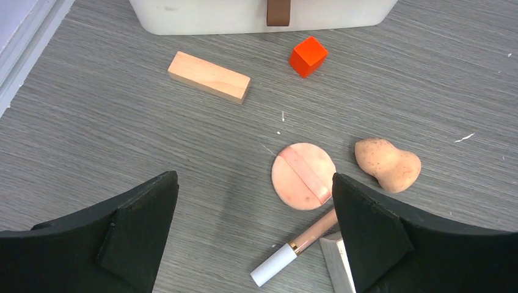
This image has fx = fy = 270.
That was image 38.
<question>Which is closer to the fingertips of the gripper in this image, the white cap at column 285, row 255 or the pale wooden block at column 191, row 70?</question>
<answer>the white cap</answer>
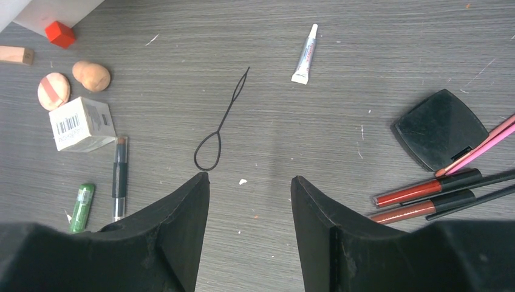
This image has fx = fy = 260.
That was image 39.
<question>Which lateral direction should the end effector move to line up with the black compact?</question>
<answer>right</answer>
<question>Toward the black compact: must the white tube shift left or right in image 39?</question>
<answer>right</answer>
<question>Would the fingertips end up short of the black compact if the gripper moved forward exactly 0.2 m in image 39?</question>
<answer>no</answer>
